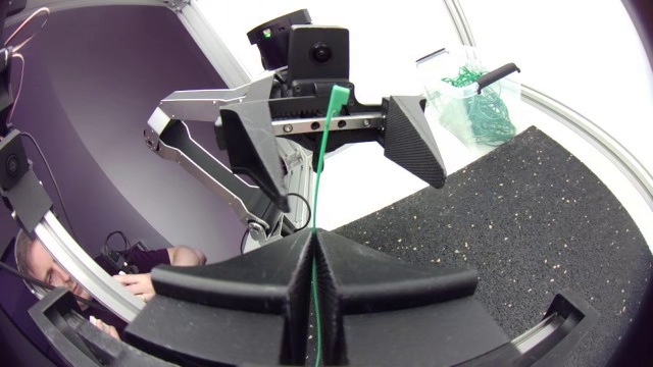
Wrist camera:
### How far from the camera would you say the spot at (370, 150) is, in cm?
~68.0 cm

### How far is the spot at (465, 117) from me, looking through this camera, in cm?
~36.5 cm

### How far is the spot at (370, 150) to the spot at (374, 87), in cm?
~21.5 cm

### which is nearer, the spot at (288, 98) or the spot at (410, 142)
the spot at (410, 142)

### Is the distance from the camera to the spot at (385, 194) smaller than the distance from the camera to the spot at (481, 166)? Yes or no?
no

